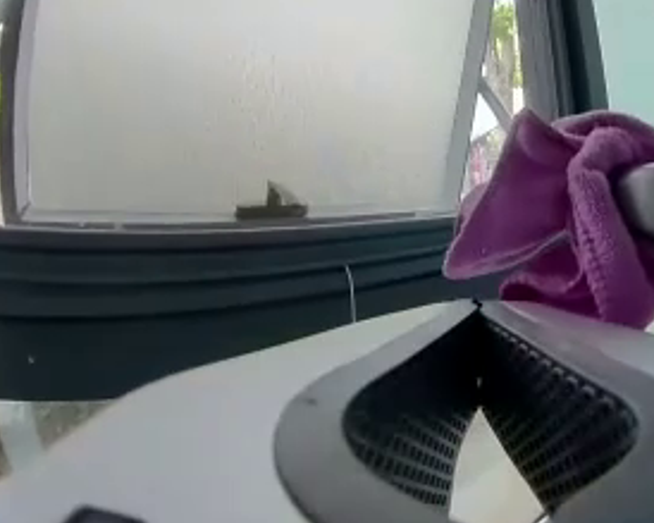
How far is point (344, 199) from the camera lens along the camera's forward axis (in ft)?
2.03

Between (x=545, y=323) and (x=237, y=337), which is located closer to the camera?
(x=545, y=323)

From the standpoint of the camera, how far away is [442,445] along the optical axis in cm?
10.2

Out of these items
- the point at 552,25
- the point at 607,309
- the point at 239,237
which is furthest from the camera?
the point at 552,25

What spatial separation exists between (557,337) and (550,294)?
0.095 ft

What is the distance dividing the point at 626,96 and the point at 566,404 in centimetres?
107.9

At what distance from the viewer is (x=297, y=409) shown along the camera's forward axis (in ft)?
0.25

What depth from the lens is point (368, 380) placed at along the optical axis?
0.264 ft

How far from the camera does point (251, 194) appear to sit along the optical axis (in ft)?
1.85

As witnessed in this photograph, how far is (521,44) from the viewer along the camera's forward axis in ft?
1.58

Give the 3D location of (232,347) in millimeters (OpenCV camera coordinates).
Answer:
(-75, 69, 317)

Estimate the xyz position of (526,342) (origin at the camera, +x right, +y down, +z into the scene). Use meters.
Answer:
(0.046, 0.023, 0.082)

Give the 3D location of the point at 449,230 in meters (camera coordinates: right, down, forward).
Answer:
(0.129, -0.029, 0.380)

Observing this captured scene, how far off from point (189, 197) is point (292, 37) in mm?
272

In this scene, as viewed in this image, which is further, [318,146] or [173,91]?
[318,146]

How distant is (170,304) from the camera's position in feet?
0.95

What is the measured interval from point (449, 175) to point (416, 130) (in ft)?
0.41

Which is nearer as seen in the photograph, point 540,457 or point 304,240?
point 540,457

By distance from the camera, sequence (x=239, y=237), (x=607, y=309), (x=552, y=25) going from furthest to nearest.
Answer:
1. (x=552, y=25)
2. (x=239, y=237)
3. (x=607, y=309)

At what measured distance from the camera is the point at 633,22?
67.4 centimetres

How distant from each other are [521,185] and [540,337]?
4.6cm

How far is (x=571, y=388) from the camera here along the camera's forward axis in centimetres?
6.8

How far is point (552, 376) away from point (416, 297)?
0.983 feet
